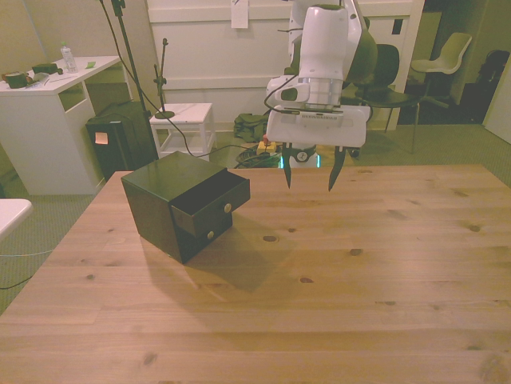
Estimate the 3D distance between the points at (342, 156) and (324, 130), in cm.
6.5
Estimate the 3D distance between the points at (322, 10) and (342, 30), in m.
0.048
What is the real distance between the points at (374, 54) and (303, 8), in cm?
24.6
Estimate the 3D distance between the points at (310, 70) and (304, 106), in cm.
6.5
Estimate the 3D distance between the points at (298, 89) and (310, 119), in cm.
6.4
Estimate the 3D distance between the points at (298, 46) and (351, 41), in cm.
11.3
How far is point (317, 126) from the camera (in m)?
0.612
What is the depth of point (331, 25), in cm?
53.7
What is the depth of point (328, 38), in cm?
54.2
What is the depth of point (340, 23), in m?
0.539
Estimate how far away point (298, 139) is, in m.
0.624
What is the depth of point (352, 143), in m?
0.611
